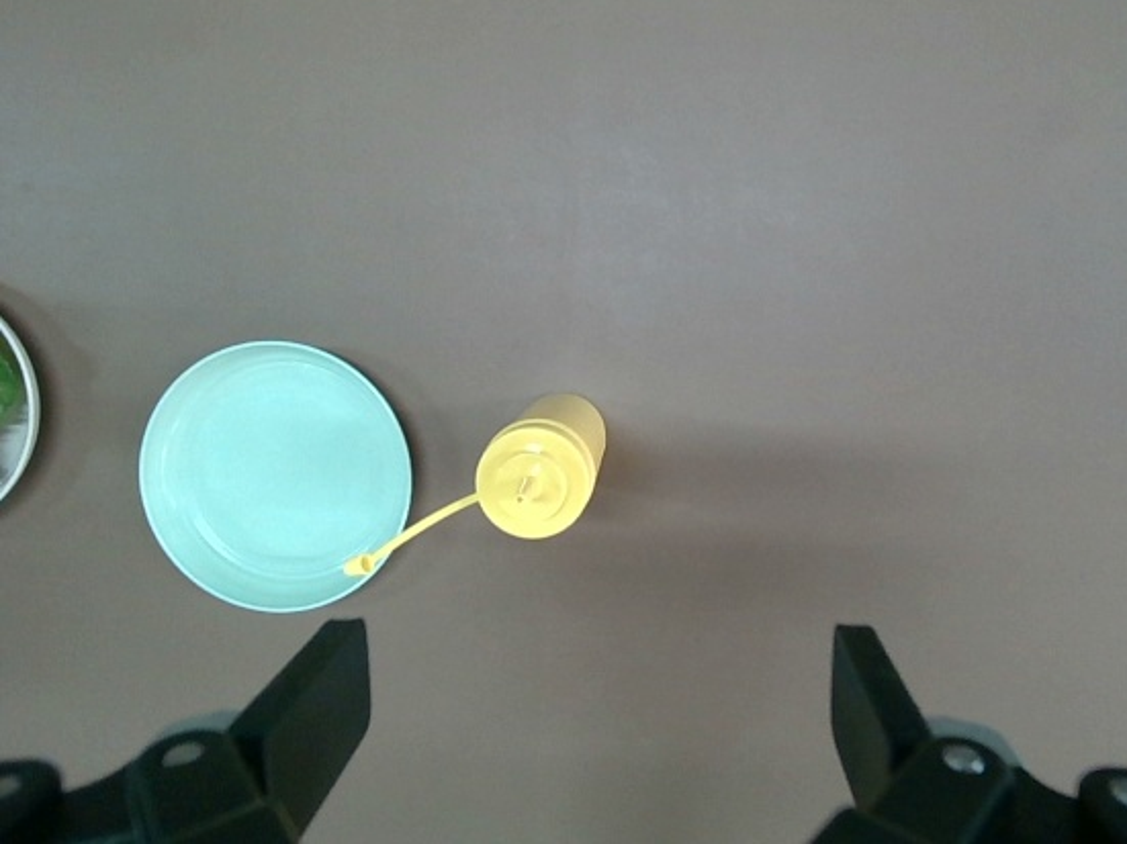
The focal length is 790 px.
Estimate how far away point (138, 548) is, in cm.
59.8
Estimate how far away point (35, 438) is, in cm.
57.4
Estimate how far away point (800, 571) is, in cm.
59.1
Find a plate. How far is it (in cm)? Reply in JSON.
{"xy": [275, 454], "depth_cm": 58.5}
